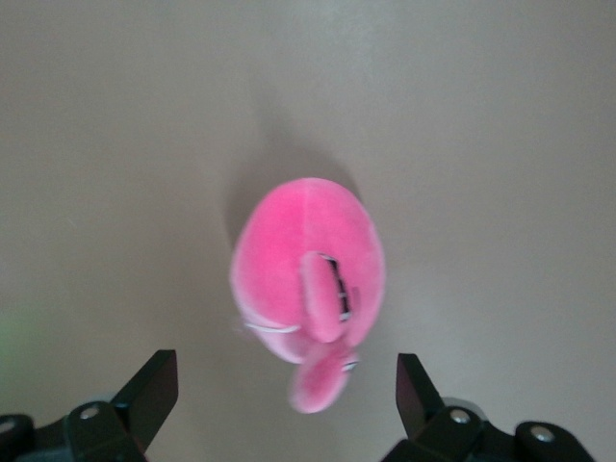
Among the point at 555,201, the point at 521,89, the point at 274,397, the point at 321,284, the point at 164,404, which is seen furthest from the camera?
the point at 274,397

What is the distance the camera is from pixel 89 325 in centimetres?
47.3

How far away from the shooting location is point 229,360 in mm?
469

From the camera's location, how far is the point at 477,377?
0.447m

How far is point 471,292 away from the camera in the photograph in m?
0.420

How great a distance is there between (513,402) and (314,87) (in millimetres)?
438

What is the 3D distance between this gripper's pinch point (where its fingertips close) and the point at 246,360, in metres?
0.325

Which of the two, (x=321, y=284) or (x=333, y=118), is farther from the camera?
(x=333, y=118)

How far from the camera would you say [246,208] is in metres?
0.416

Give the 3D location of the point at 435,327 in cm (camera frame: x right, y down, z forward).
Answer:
(14.6, 10.8, 43.5)

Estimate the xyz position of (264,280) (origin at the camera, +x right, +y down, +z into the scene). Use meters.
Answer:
(-0.037, 0.036, 0.299)

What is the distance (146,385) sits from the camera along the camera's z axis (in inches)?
4.84

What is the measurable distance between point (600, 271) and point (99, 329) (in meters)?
0.594

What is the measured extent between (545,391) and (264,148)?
43.6 centimetres

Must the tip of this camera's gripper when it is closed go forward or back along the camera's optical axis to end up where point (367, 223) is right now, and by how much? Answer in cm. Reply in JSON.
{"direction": "forward", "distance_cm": 16.4}

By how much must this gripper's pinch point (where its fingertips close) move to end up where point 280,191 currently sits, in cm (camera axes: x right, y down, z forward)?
(-1.6, -10.0, 16.1)

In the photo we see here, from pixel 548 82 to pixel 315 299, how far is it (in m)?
0.319

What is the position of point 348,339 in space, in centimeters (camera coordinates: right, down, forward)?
(2.9, 8.0, 28.6)

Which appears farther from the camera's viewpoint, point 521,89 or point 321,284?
point 521,89

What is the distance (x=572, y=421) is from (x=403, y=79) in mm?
451

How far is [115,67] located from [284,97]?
0.181 metres

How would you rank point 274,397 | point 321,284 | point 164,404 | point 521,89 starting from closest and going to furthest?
point 164,404 → point 321,284 → point 521,89 → point 274,397

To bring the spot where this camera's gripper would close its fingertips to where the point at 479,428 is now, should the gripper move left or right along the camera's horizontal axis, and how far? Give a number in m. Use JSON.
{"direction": "right", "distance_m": 0.056}

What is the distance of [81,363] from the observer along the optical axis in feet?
1.602

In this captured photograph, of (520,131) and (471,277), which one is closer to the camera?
(520,131)

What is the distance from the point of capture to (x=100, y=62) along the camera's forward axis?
38.9cm

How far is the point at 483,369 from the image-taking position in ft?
1.455
